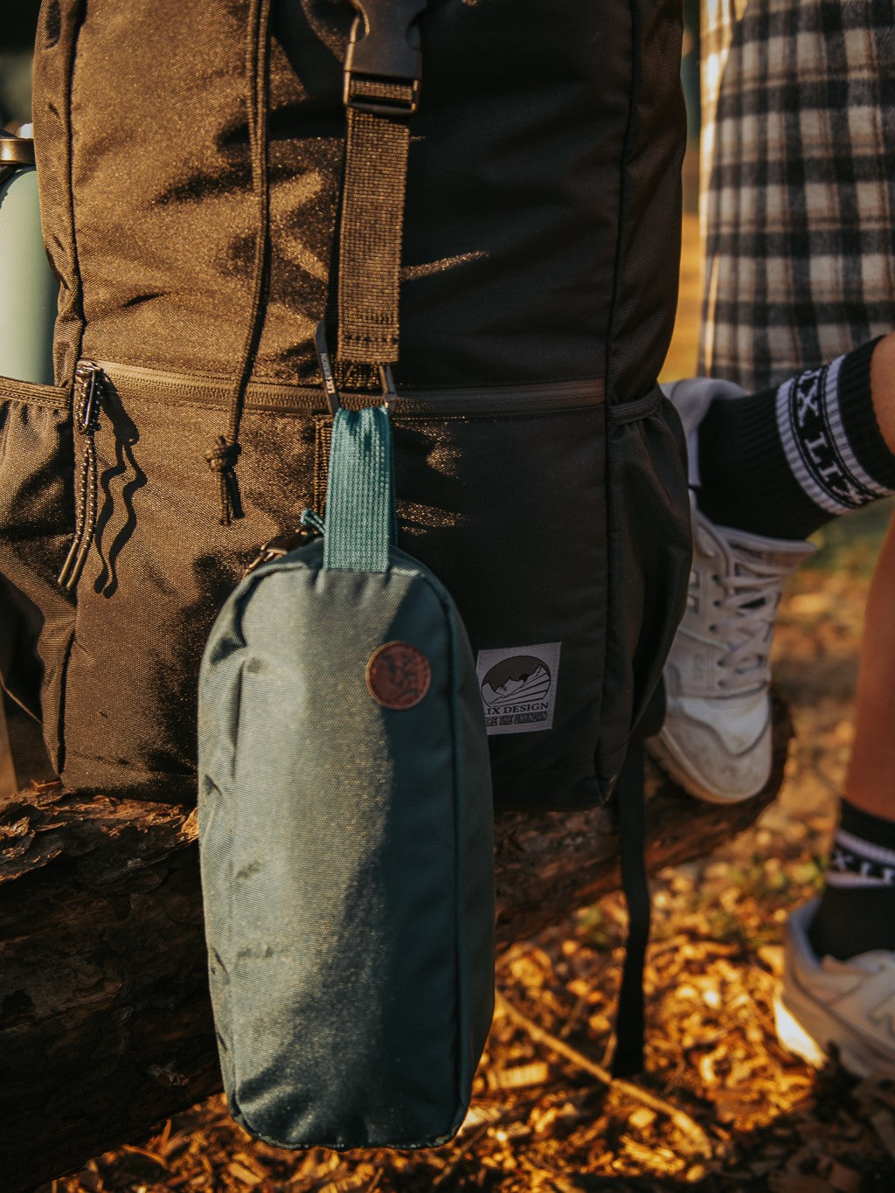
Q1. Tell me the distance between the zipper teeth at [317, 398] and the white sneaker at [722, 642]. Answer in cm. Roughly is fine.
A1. about 30 centimeters

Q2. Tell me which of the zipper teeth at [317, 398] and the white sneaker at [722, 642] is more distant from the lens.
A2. the white sneaker

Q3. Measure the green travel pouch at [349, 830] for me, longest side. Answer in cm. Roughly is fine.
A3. about 28 centimeters

